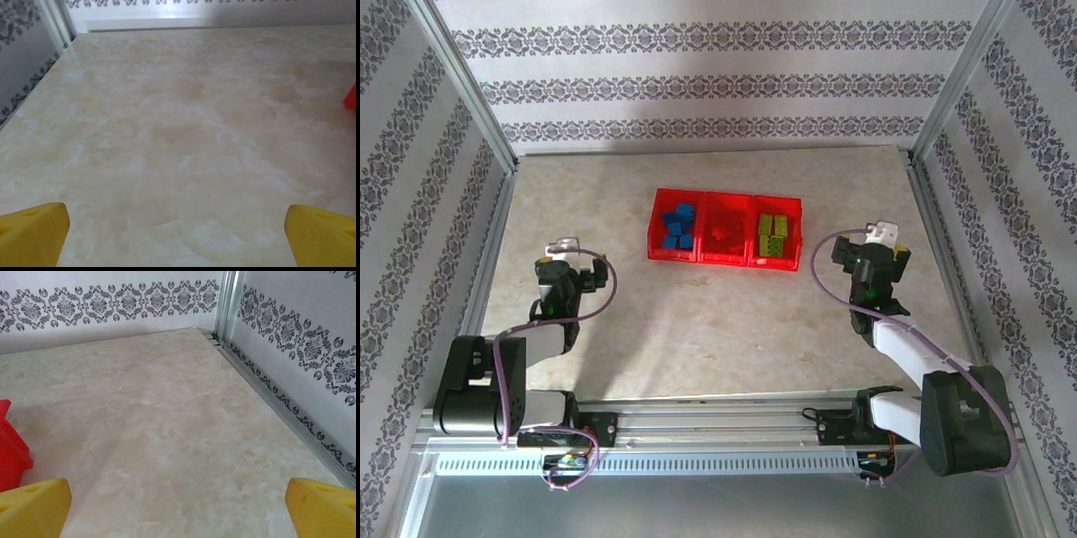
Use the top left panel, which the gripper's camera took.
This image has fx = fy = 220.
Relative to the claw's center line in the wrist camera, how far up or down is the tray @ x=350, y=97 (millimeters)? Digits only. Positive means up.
4
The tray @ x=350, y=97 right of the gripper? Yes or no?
yes
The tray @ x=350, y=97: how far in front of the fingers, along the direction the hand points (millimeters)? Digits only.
170
